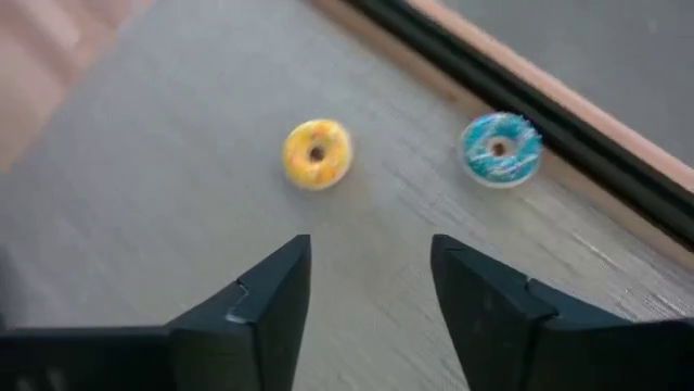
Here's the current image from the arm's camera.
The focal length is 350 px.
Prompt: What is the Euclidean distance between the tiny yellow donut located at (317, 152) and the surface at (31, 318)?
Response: ~26.9 centimeters

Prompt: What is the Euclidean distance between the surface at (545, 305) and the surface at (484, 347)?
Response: ~1.9 centimeters

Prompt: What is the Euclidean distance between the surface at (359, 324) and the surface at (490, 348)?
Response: ~17.8 centimeters

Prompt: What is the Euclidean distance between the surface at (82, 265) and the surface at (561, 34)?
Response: ~44.1 centimeters

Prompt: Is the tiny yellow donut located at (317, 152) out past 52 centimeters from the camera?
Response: no

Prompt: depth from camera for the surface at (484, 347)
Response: ~7.7 centimeters

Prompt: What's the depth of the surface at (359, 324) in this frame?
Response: ~24.2 centimeters

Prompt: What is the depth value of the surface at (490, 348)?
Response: ~7.4 centimeters

